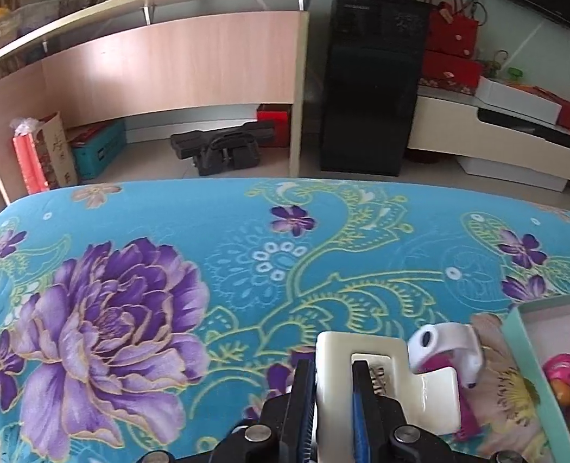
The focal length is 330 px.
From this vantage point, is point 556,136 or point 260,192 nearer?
point 260,192

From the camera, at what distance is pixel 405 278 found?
26.7cm

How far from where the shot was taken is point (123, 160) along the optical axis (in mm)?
1463

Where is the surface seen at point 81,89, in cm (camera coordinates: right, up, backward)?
(-95.2, 68.7, -123.7)

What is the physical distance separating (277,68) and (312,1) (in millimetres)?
328

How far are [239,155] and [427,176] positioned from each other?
77.1cm

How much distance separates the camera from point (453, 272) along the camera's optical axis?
0.27 metres

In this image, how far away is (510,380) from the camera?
18.7 cm

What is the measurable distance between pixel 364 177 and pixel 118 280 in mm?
1143

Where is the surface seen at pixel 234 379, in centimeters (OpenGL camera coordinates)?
(-3.5, -9.6, -20.3)

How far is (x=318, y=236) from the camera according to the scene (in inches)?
12.03

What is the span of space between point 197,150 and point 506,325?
1156mm

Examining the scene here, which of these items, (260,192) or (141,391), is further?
(260,192)

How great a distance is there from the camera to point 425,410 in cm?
9.5

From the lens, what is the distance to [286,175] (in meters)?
1.25

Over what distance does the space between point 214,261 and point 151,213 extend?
0.12m

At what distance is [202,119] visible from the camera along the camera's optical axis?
5.097ft

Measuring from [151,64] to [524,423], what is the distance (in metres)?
1.53

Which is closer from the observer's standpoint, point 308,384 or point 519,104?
point 308,384

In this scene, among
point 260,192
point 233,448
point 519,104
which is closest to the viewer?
point 233,448

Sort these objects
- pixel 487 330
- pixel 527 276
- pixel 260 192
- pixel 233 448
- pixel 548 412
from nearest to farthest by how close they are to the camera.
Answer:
pixel 233 448
pixel 548 412
pixel 487 330
pixel 527 276
pixel 260 192

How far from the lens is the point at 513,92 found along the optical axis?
1080 millimetres

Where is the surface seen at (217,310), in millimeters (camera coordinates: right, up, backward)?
(-52, -59, -246)
